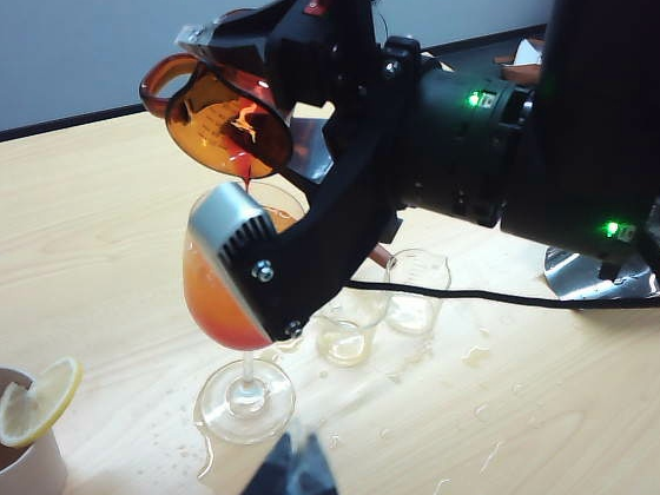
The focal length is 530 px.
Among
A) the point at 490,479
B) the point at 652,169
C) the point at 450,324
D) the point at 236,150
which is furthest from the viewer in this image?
the point at 450,324

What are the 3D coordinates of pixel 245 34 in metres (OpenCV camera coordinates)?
(-0.036, -0.092, 0.233)

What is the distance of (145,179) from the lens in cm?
61.6

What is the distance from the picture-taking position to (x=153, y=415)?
423 millimetres

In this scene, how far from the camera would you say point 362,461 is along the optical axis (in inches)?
16.23

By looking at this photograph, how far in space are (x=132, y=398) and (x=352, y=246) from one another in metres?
0.30

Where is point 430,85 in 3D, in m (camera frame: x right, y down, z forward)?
(0.039, -0.062, 0.205)

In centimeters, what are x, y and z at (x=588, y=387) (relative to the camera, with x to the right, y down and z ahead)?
(23.3, 12.6, 47.8)

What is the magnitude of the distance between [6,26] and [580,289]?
173.2 centimetres

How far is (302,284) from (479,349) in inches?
13.40

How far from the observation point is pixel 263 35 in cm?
22.8

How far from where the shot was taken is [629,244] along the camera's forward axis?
0.19 m

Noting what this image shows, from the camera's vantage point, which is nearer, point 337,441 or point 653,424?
point 337,441

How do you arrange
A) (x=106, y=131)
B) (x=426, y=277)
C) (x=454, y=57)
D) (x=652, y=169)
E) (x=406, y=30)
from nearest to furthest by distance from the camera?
(x=652, y=169) → (x=426, y=277) → (x=106, y=131) → (x=406, y=30) → (x=454, y=57)

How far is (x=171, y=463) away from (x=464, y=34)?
279.4 centimetres

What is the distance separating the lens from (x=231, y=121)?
0.26 m

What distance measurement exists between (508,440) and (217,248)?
35.8 centimetres

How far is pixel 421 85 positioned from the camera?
20.5 centimetres

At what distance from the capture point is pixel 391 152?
0.674ft

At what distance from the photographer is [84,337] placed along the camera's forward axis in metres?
0.47

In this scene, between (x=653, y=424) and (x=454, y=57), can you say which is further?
(x=454, y=57)

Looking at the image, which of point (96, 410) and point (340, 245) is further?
point (96, 410)

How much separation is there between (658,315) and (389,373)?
0.987 feet
